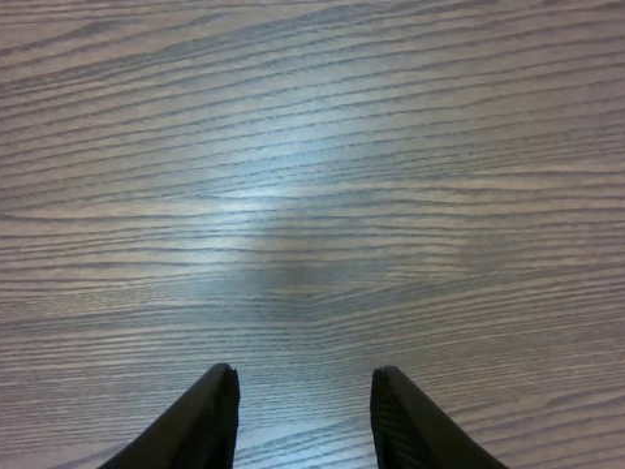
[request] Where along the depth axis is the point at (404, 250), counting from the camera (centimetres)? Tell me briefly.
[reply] In this image, the depth of the point at (404, 250) is roughly 29.3 cm.
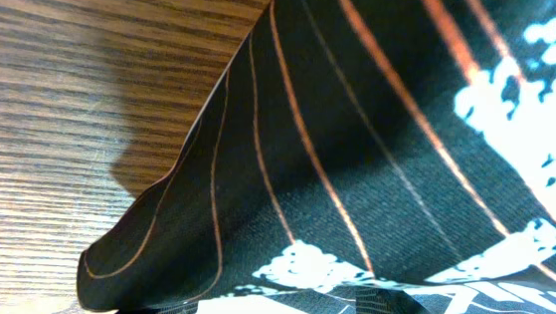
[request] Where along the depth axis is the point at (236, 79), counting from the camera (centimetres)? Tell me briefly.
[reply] In this image, the depth of the point at (236, 79) is roughly 6.8 cm.
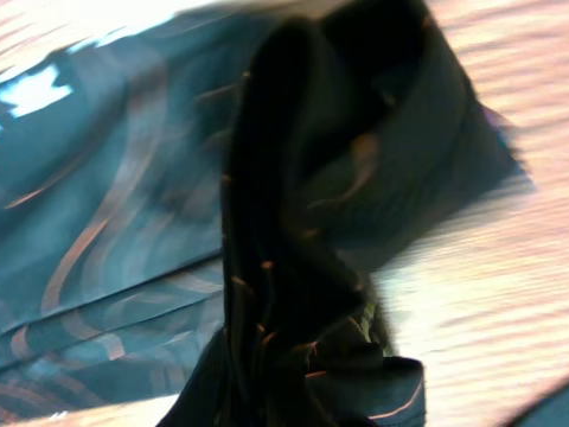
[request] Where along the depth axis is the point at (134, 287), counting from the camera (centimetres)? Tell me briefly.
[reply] In this image, the depth of the point at (134, 287) is roughly 17.2 cm.
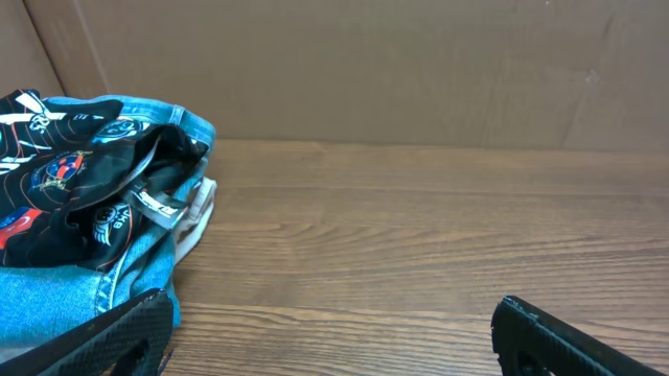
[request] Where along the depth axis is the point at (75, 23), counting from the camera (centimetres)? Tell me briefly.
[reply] In this image, the depth of the point at (75, 23) is roughly 53.7 cm.
